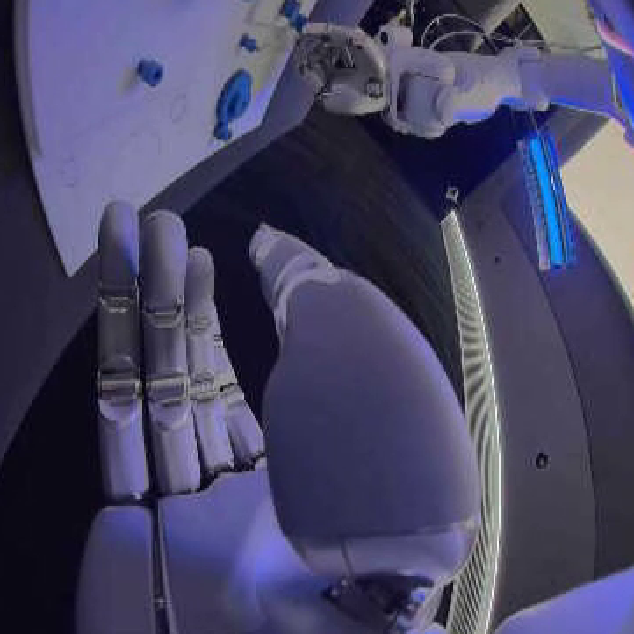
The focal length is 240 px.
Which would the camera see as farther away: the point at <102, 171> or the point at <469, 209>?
The point at <469, 209>.

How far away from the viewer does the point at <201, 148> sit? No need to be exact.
26 centimeters.

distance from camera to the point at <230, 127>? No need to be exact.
30 centimeters.

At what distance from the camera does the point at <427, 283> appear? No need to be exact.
176 centimeters.

